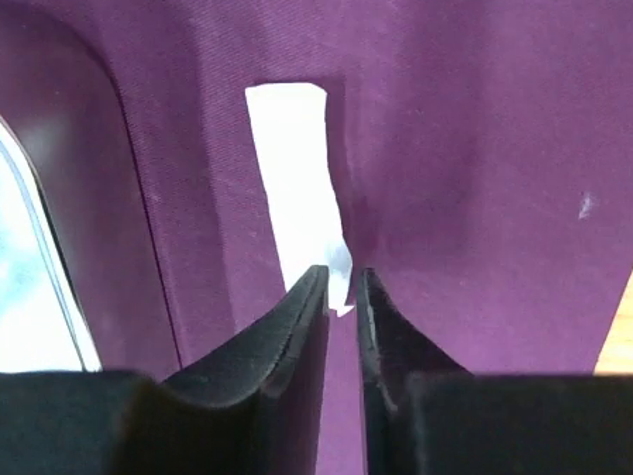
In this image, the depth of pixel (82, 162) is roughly 12.0 centimeters.
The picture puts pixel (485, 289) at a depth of 15.3 centimeters.
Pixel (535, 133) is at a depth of 12.4 centimeters.
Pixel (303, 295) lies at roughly 12.1 centimeters from the camera.
